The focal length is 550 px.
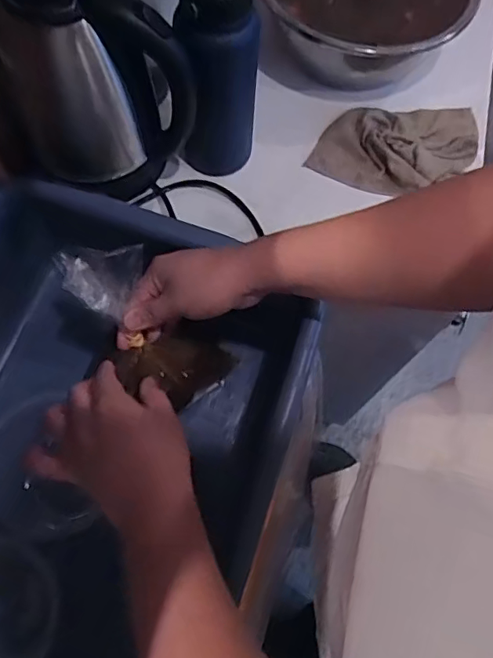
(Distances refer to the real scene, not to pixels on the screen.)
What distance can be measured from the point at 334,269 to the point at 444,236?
0.286ft

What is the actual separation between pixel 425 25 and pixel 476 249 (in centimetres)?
44.5

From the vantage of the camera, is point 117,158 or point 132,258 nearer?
point 132,258

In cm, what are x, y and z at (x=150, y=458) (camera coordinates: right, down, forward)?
(-7.6, 10.2, 43.6)

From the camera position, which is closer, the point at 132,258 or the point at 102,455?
the point at 102,455

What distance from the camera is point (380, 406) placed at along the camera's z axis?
1.375 m

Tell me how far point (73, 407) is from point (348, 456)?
971 millimetres

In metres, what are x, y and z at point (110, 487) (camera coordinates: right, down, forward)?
(-0.106, 0.124, 0.434)

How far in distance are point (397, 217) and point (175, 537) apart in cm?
29.2

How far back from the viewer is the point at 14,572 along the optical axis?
60.1 cm

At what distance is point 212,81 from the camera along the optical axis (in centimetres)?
57.6

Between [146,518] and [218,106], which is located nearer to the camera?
[146,518]

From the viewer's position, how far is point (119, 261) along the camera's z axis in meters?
0.498

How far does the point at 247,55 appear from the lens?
548 mm

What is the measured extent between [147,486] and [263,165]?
1.437 ft

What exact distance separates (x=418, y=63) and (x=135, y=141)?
0.404 meters

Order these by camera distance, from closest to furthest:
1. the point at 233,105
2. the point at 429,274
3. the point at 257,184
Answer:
the point at 429,274 → the point at 233,105 → the point at 257,184

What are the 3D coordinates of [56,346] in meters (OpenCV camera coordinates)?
(-0.229, 0.021, 0.663)

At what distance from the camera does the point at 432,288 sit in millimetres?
405

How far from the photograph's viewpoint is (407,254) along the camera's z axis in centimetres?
40.2

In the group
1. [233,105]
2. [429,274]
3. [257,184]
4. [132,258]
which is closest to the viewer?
[429,274]

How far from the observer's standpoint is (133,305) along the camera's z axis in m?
0.515

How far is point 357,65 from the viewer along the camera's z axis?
696mm
